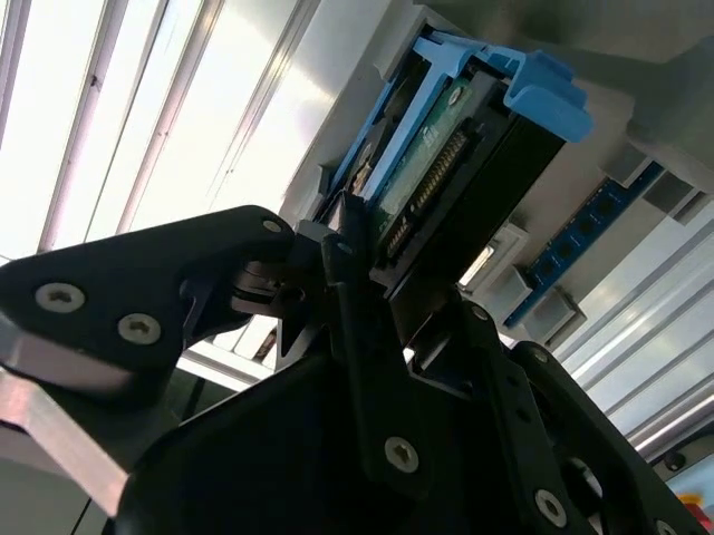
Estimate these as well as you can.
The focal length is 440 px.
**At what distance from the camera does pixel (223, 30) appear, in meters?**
0.222

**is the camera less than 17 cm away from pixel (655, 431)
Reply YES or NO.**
NO.

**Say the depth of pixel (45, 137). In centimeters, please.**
24.9

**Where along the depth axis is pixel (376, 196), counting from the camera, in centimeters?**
14.9

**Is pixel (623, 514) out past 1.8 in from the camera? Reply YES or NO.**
YES.

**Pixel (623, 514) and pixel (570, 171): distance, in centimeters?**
21.2

